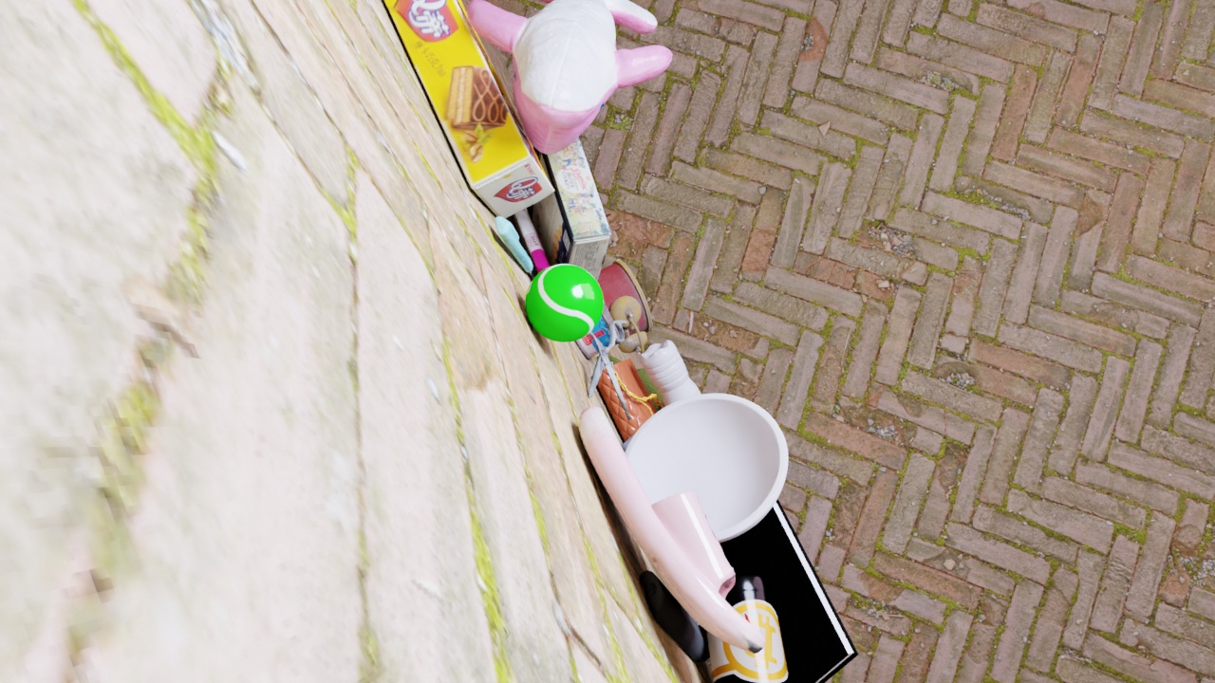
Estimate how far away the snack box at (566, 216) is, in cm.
91.3
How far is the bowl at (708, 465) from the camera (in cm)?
77.1
